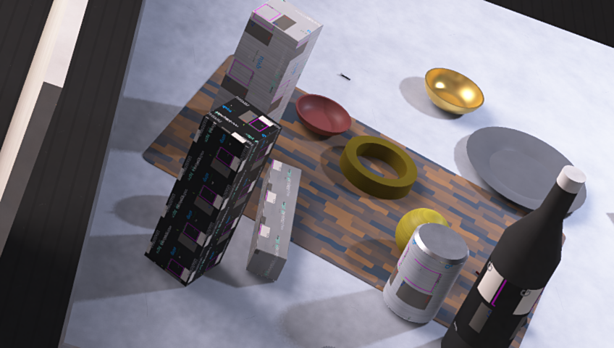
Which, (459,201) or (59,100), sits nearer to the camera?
(459,201)

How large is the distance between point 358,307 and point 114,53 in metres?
1.800

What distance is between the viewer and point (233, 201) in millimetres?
2148

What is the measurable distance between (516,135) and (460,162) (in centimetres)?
13.1

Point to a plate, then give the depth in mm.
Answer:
(518, 165), 2677 mm

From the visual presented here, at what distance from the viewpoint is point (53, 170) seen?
3582 mm

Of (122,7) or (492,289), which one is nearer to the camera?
(492,289)

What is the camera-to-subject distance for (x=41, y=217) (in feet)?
11.349

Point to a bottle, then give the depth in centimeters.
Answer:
(515, 272), 217.4 centimeters

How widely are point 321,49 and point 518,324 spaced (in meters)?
0.666

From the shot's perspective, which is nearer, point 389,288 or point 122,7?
point 389,288

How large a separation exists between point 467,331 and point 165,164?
44.8 centimetres

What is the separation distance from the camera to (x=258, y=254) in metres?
2.247

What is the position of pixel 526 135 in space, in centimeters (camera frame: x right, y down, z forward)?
(32.6, -5.6, 273.0)

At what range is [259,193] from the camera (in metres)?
2.395

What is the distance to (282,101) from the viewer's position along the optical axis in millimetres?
2421

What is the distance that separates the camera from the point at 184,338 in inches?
83.71

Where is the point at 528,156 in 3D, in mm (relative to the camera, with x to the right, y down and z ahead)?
(326, -26, 2707)

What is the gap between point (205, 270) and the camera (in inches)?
87.53
